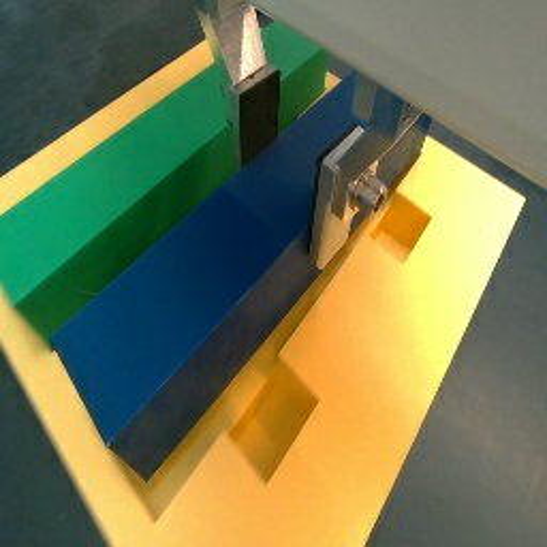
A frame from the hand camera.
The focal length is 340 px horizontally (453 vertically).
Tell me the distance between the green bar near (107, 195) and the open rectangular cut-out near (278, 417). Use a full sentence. A straight line from the green bar near (107, 195) to the open rectangular cut-out near (278, 417) would be 0.109 m long.
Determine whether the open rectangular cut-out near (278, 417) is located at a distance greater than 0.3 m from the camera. no
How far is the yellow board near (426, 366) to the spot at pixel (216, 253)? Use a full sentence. The distance separating the yellow board near (426, 366) and the spot at pixel (216, 253) is roughly 0.097 m.
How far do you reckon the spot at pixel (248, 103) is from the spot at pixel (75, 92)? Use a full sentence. The vector from the spot at pixel (248, 103) to the spot at pixel (75, 92) has a length of 0.227 m.
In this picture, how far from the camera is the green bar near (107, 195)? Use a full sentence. Looking through the camera, the green bar near (107, 195) is about 0.148 m away.
